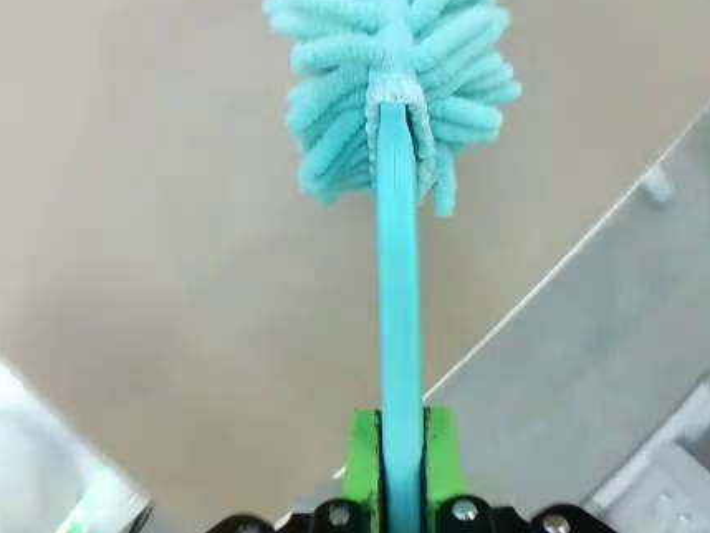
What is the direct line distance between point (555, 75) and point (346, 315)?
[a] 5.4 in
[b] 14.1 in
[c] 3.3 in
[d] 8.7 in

[d]

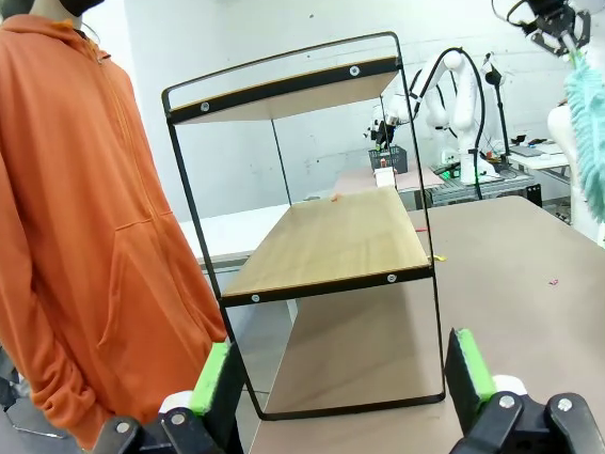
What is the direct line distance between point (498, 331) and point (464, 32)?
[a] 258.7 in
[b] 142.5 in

[b]

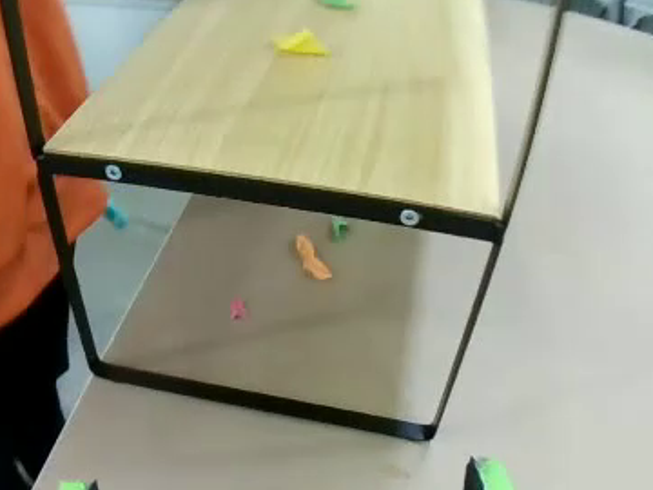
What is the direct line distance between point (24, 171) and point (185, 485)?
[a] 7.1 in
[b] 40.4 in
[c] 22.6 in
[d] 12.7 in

[d]

